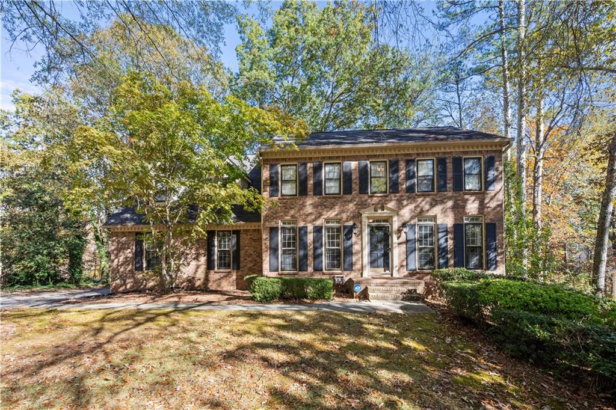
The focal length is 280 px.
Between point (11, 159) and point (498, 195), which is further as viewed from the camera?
point (11, 159)

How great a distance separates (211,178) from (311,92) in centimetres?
1229

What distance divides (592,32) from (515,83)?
8.55ft

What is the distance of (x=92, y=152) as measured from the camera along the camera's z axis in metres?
9.47

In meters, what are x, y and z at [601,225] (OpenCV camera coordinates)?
(9.57, 0.66, 9.19)

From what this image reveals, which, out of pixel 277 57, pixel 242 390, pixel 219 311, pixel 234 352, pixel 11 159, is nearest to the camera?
pixel 242 390

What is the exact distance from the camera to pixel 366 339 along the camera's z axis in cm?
622

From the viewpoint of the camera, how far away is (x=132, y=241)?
43.4ft

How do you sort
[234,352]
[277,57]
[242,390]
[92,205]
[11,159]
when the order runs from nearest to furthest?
[242,390], [234,352], [92,205], [11,159], [277,57]

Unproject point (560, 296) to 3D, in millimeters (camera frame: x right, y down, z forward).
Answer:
(5383, 1957, 6004)

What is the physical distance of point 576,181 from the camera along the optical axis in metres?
15.9

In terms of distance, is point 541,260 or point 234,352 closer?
point 234,352

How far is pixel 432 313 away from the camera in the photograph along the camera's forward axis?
8.23 m

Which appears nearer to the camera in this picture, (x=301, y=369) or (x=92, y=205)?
(x=301, y=369)

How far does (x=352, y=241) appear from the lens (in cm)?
1191

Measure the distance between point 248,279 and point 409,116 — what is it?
15.4 m

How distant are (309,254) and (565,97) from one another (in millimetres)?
9435

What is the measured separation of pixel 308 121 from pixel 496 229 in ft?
43.7

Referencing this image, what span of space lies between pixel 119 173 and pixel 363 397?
9933mm

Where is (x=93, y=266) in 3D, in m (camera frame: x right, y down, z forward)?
(-16.08, 4.62, 21.11)

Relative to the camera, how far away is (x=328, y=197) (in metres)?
12.2

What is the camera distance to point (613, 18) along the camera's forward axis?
20.0 ft

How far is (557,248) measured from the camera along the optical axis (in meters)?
18.3
